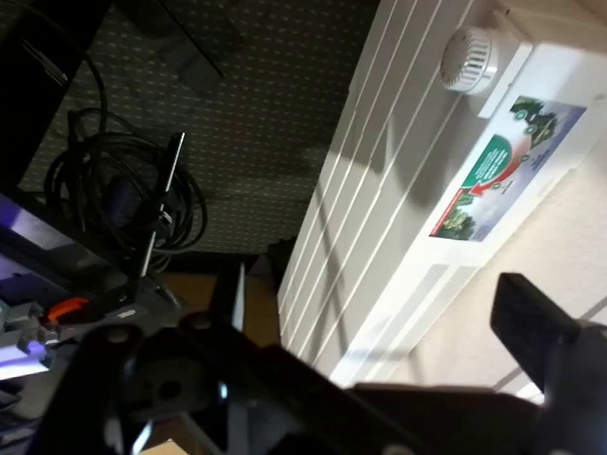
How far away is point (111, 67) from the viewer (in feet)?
3.444

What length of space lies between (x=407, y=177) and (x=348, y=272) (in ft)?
0.823

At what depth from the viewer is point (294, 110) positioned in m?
1.181

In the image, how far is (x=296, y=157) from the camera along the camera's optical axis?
130.0cm

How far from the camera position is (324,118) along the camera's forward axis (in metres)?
1.210

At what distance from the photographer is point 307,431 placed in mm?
77

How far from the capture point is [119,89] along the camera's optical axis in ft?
3.578

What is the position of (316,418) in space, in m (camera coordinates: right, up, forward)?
(0.002, -0.032, 0.077)

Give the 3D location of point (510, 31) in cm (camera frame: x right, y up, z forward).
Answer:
(19.7, 18.6, 45.0)

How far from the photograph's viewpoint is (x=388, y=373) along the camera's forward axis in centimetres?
87.4

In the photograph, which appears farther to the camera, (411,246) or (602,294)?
(411,246)

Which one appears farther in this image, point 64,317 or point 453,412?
point 64,317

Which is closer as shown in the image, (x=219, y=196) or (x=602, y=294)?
(x=602, y=294)

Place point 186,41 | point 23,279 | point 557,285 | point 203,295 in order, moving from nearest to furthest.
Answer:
point 23,279 < point 557,285 < point 186,41 < point 203,295

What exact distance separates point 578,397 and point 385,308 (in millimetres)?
631

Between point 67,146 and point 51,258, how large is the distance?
190mm

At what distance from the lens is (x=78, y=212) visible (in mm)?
422

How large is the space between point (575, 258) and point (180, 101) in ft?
3.042

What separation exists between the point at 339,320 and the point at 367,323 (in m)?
0.124

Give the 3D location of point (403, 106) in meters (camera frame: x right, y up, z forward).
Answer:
(0.146, 0.178, 0.686)

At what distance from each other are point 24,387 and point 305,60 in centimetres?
86.6

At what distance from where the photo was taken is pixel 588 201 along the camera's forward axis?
49.7cm

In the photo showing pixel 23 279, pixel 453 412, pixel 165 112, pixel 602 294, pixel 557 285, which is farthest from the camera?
pixel 165 112
